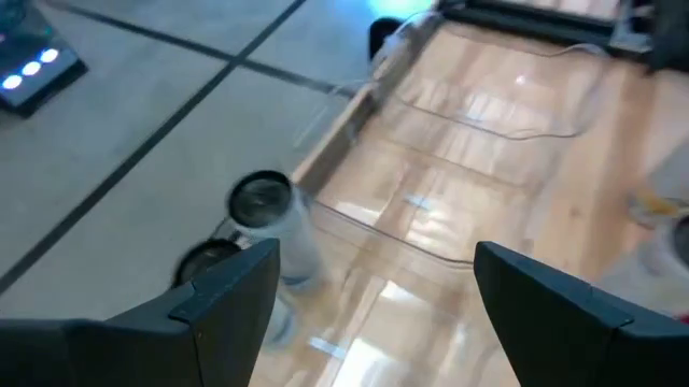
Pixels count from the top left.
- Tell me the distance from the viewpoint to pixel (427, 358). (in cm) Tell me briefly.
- Somewhere near 34.6cm.
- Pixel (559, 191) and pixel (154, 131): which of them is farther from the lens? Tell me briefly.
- My answer is pixel (154, 131).
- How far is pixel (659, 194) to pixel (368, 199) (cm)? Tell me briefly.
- approx 31.5cm
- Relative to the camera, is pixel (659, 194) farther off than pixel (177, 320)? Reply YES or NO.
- YES.
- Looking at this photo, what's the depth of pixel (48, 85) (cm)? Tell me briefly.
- I'd say 198.1cm.
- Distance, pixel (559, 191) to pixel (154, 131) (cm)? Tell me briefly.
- I get 184.5cm.
